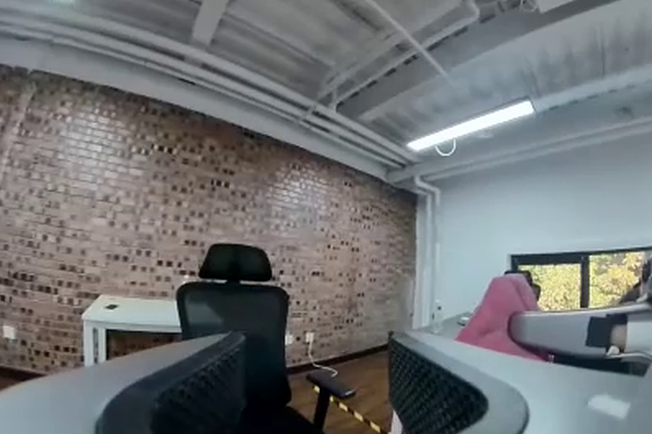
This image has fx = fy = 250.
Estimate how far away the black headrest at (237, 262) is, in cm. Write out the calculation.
Actual size: about 30.8 cm
Edge pixels: (203, 260), (270, 265)
Apparent size = sqrt((270 - 203)^2 + (265 - 260)^2) = 67 px
Distance from the camera = focal length * actual size / apparent size = 250 * 30.8 / 67 = 114.9 cm
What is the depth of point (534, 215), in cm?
238.9
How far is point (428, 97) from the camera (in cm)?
227.7
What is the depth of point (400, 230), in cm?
336.2
